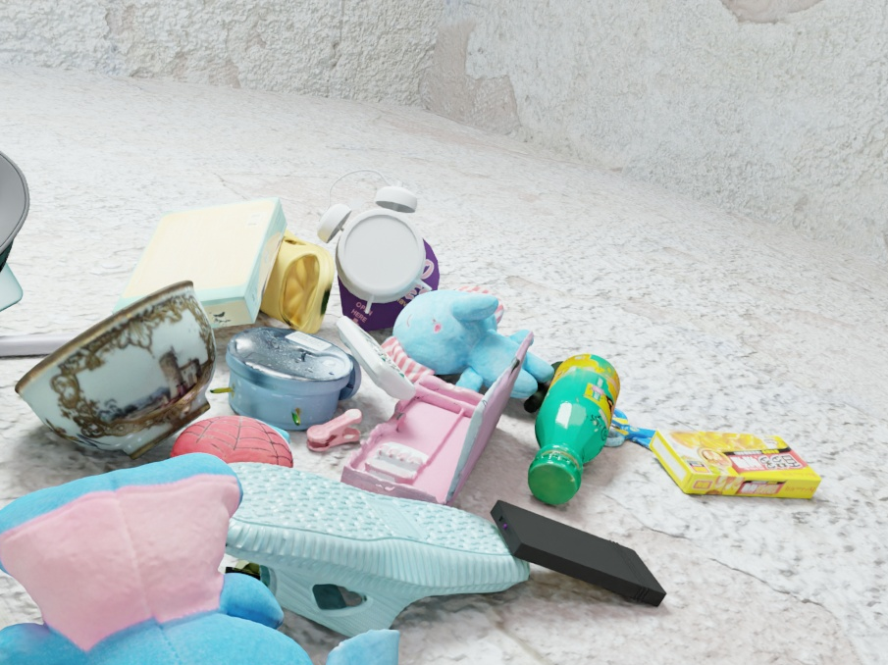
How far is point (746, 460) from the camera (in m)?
0.881
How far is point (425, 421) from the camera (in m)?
0.735
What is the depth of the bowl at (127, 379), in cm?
70.2
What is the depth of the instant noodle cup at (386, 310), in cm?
112.3
